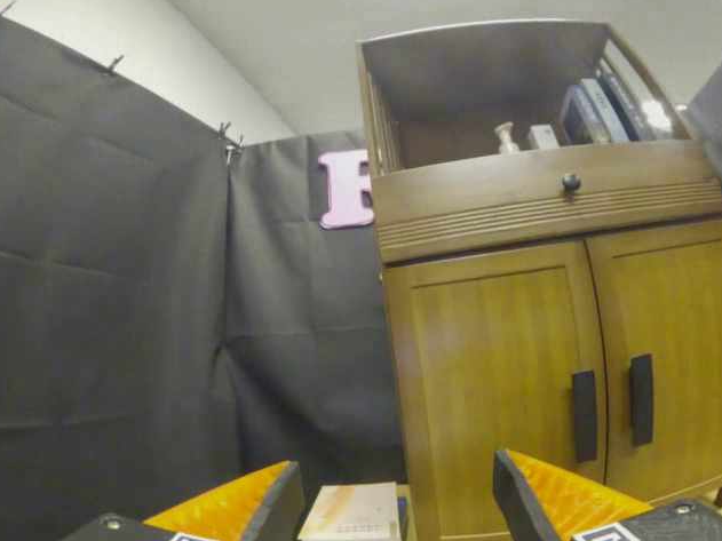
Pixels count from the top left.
Weighing pixel x=396, y=431 against pixel x=323, y=118 for camera distance, the nearer is pixel x=396, y=431.
The distance of pixel x=362, y=323 from pixel x=363, y=452 is about 49.4 centimetres.
Of pixel x=683, y=251 and pixel x=363, y=452, the one nearer the lens is pixel x=683, y=251.
The depth of pixel x=363, y=291 is 122.2 centimetres.
The scene depth at pixel x=438, y=302 is 47.9 centimetres.
Seen from the camera, pixel x=362, y=323 lies at a depth of 118.5 centimetres.
Between pixel x=363, y=291 and pixel x=396, y=431, the distance is 54.1 centimetres.
Going straight from pixel x=438, y=302 to pixel x=323, y=118 covers 277.6 centimetres.
